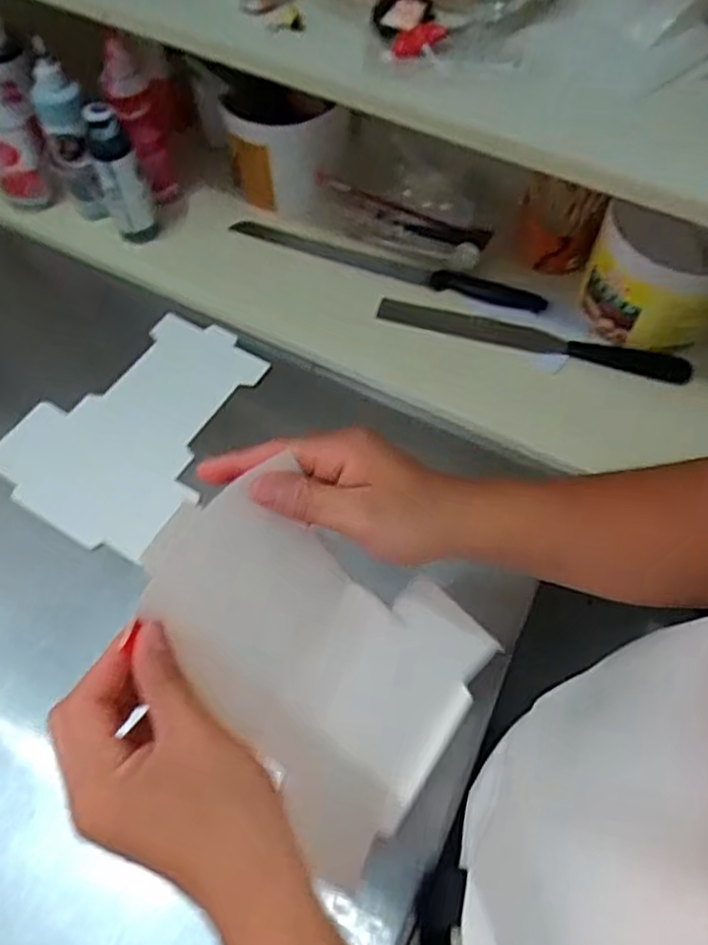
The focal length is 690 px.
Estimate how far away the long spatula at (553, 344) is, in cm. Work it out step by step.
Edges: (378, 306), (693, 374)
Actual size across the line of sight ≈ 33.5 cm
Size in pixels = √((693 − 378)² + (374 − 306)²) = 322 px
Distance from the camera = focal length × actual size ÷ size in pixels = 690 × 33.5 ÷ 322 = 71.8 cm
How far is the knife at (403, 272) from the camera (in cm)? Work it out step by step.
Edges: (231, 224), (547, 308)
Actual size across the line of sight ≈ 37.5 cm
Size in pixels = √((547 − 231)² + (308 − 224)²) = 327 px
Distance from the camera = focal length × actual size ÷ size in pixels = 690 × 37.5 ÷ 327 = 79.1 cm
